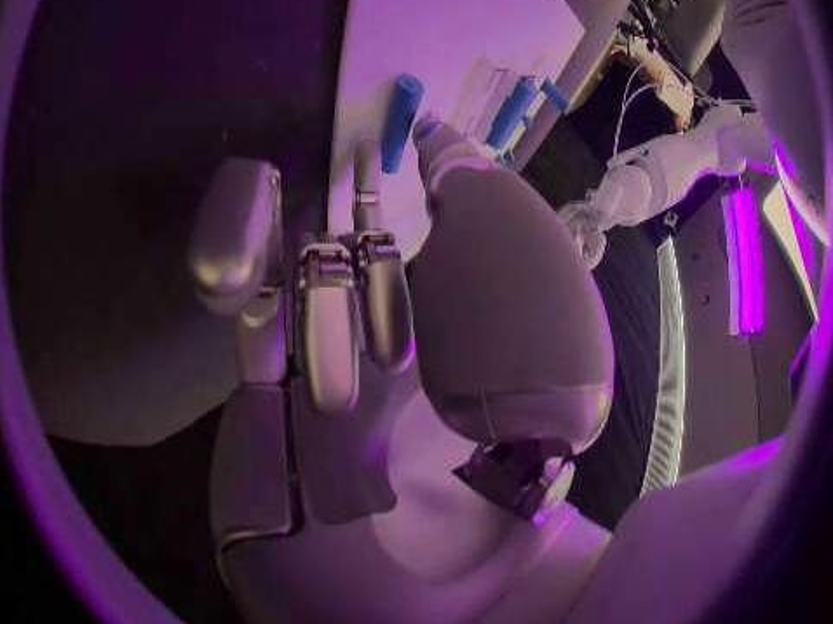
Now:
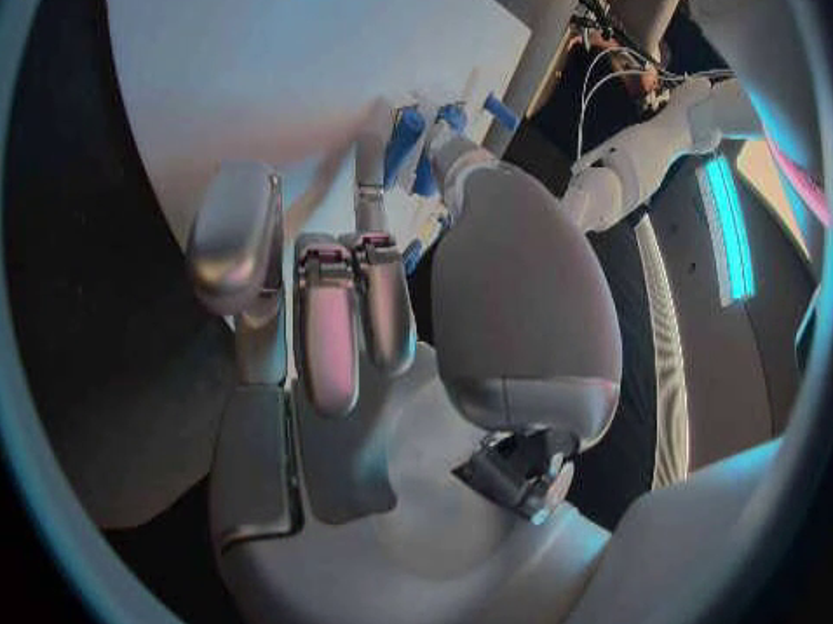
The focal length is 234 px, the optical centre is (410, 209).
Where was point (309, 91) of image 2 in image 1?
[447, 31]
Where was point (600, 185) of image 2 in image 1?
[632, 182]
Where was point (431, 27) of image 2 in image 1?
[522, 9]
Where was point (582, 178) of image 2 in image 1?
[617, 173]
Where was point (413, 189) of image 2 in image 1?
[487, 137]
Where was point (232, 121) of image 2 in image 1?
[401, 32]
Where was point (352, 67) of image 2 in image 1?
[474, 24]
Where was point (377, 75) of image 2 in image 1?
[484, 36]
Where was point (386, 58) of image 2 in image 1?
[492, 24]
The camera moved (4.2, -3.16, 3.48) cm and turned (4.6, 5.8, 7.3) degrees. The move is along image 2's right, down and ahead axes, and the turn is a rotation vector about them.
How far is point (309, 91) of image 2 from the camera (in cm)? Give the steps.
In image 1: (447, 31)
Lens distortion: too large to triangulate
Estimated depth ≈ 8.9 cm
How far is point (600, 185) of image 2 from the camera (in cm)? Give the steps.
In image 1: (632, 182)
Lens distortion: too large to triangulate
Estimated depth ≈ 31.0 cm
